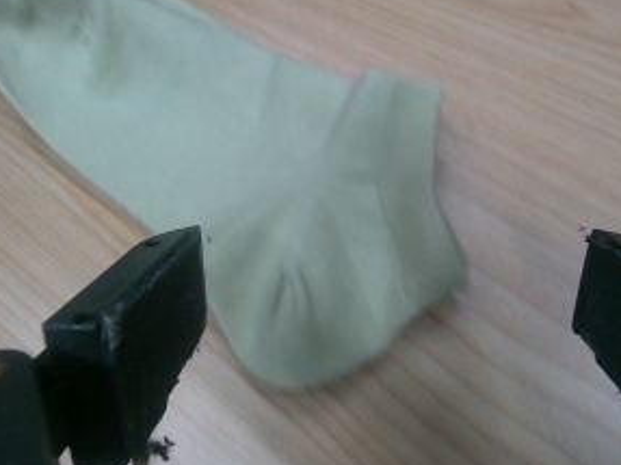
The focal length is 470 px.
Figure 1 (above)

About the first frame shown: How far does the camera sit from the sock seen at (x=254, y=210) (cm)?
The sock seen at (x=254, y=210) has a depth from the camera of 14.9cm.
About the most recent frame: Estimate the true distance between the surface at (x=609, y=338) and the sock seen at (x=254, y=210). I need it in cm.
The segment joining the surface at (x=609, y=338) and the sock seen at (x=254, y=210) has a length of 10.1cm.
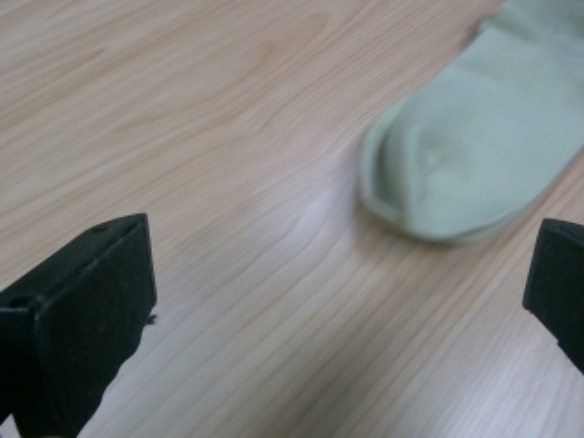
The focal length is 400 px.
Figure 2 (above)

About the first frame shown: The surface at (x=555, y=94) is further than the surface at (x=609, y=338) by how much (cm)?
Seen from the camera, the surface at (x=555, y=94) lies further off than the surface at (x=609, y=338) by about 7.7cm.
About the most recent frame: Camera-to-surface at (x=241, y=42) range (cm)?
The surface at (x=241, y=42) has a depth from the camera of 23.1cm.
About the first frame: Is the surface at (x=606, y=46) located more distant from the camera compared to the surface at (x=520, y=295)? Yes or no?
yes
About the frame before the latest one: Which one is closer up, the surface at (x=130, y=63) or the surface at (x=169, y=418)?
Of the surface at (x=130, y=63) and the surface at (x=169, y=418), the lower depth value goes to the surface at (x=169, y=418).
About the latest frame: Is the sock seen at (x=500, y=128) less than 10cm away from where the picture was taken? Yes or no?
no
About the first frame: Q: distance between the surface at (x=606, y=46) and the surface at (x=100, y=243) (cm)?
The surface at (x=606, y=46) and the surface at (x=100, y=243) are 19.5cm apart.
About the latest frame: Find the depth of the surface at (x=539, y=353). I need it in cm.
The surface at (x=539, y=353) is at a depth of 14.4cm.
